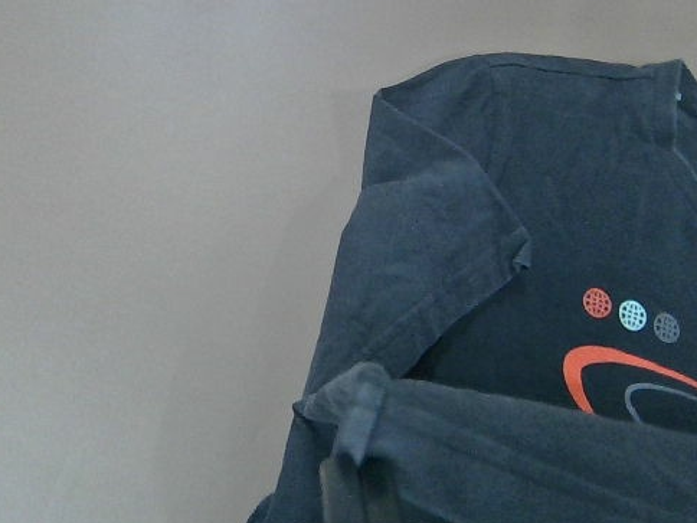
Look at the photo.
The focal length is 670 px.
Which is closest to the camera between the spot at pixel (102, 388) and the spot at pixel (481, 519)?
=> The spot at pixel (481, 519)
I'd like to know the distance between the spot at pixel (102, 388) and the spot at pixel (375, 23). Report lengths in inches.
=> Around 11.8 in
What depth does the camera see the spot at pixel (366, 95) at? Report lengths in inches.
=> Around 17.0 in
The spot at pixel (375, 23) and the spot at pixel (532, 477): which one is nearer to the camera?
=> The spot at pixel (532, 477)
